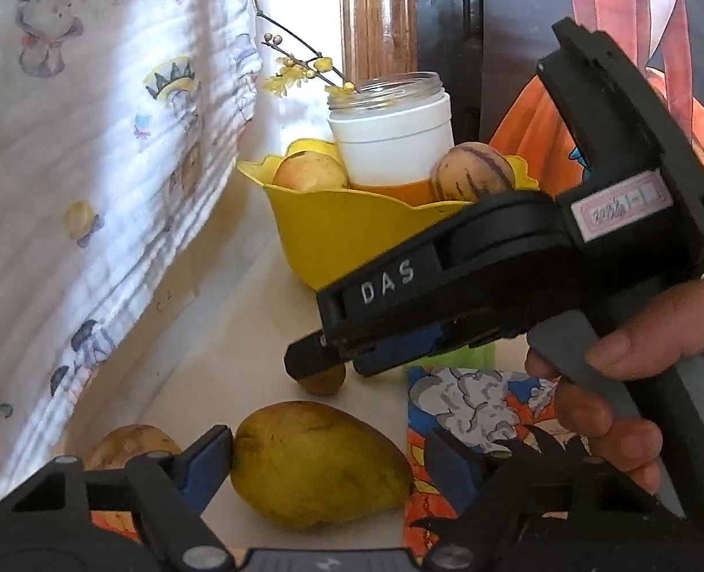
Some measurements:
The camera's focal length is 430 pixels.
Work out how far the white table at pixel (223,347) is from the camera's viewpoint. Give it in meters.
Estimated at 0.266m.
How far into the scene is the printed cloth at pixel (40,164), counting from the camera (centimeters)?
11.5cm or so.
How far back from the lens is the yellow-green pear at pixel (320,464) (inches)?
Somewhere near 5.3in.
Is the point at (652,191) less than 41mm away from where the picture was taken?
no
